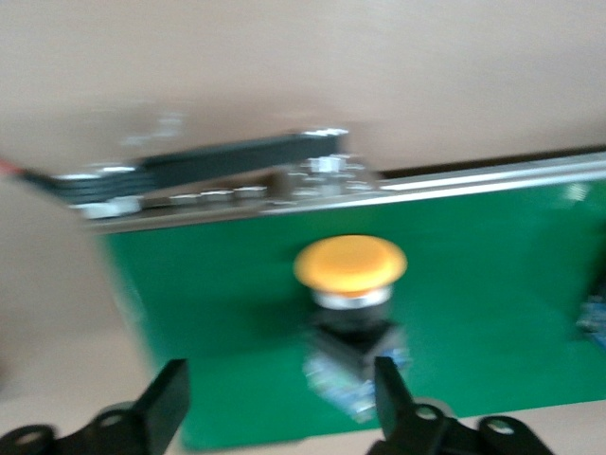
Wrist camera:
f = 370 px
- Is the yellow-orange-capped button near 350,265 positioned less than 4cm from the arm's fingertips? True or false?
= false
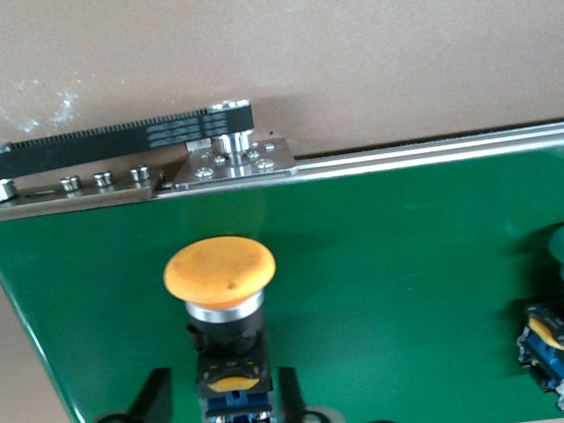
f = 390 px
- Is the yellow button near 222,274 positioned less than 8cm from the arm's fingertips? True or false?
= true
